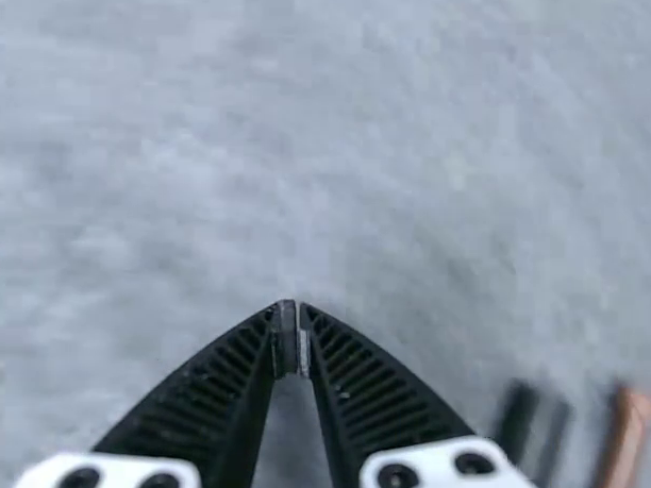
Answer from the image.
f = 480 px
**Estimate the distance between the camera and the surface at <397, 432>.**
In camera coordinates, the surface at <397, 432> has a depth of 8.6 centimeters.

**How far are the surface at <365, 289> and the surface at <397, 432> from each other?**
The Euclidean distance from the surface at <365, 289> to the surface at <397, 432> measures 6.4 centimeters.

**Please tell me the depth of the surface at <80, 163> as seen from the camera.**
In camera coordinates, the surface at <80, 163> has a depth of 12.7 centimeters.

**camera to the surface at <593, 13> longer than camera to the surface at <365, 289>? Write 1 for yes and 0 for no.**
1

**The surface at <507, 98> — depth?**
From where the picture was taken, the surface at <507, 98> is about 16.1 centimeters away.

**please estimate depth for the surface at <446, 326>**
The camera sees the surface at <446, 326> at a depth of 15.3 centimeters.

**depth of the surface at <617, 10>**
The estimated depth of the surface at <617, 10> from the camera is 17.4 centimeters.

